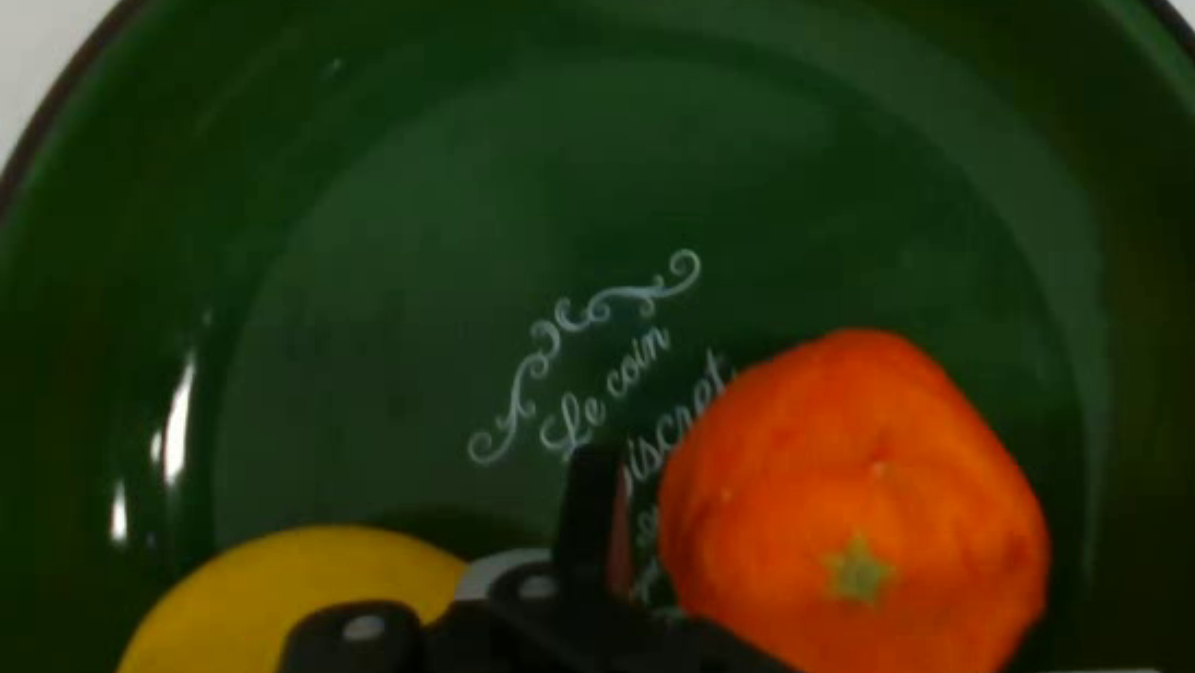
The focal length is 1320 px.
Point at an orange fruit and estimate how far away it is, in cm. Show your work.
Location: (855, 505)
Opposite edges: (705, 409), (1021, 640)
Size in pixels = sqrt((1021 - 705)**2 + (640 - 409)**2) = 391 px
Real size ~ 5.5 cm
Depth = focal length * real size / size in pixels = 1320 * 5.5 / 391 = 18.6 cm
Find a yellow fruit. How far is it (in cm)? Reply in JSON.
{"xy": [241, 652], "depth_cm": 17.2}
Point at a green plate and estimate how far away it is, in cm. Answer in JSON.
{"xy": [438, 79], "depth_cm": 24.0}
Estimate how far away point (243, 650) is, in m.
0.172
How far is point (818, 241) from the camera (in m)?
0.235
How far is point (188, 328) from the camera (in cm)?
24.0
